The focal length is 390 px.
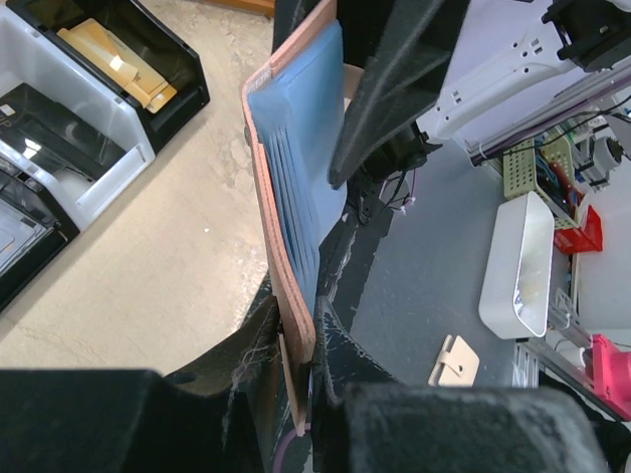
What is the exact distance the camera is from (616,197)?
2994 mm

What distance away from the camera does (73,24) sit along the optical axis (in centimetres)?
45.9

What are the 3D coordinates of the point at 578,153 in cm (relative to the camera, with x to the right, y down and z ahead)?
(90.9, -28.8, 132.9)

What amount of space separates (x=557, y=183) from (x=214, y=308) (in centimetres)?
86.9

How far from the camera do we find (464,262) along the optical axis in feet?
2.575

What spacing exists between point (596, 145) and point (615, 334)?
182.1 cm

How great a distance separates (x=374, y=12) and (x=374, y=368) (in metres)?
0.161

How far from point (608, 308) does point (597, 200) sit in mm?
981

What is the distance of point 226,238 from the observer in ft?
1.677

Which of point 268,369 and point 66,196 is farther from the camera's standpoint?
point 66,196

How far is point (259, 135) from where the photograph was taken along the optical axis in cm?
11.7

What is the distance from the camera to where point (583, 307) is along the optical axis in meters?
2.761

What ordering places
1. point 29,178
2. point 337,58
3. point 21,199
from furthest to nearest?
point 21,199, point 29,178, point 337,58

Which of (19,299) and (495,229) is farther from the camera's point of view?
(495,229)

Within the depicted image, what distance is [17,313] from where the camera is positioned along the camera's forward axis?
36.4 centimetres

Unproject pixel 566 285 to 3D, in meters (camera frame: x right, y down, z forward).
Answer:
(1.850, 0.364, 2.829)

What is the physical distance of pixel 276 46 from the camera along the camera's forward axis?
0.151m

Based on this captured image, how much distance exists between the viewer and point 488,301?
0.744m

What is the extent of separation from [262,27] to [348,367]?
0.709m

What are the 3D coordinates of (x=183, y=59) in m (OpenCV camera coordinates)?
(-0.164, -0.219, 0.484)

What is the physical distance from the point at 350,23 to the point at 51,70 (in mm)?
361

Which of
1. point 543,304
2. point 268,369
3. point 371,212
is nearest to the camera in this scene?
point 268,369

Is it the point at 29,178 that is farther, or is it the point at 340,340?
the point at 29,178
